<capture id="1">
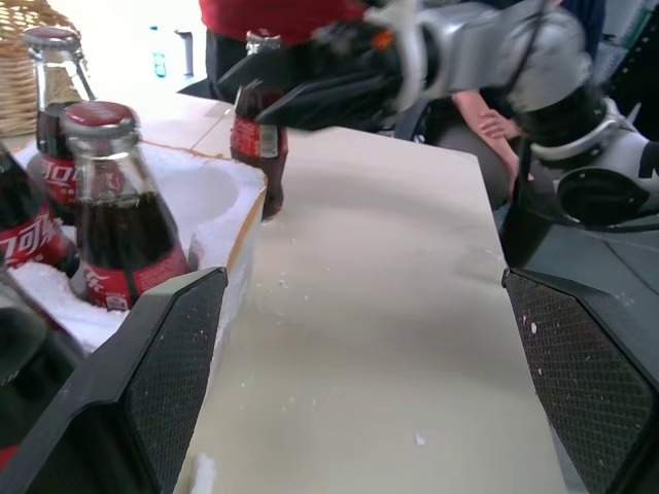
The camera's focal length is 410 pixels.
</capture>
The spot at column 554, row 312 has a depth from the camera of 8 cm.
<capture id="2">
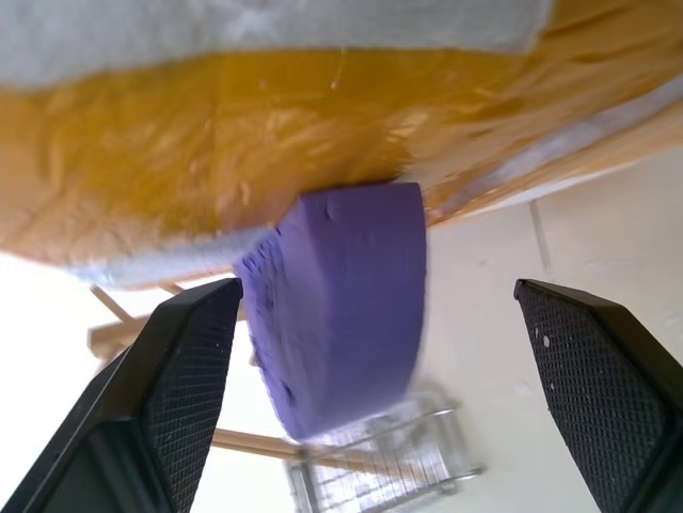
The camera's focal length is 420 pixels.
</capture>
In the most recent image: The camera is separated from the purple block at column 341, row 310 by 8 cm.
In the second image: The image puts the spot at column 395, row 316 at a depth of 9 cm.
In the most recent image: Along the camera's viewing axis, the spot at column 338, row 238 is 8 cm out.
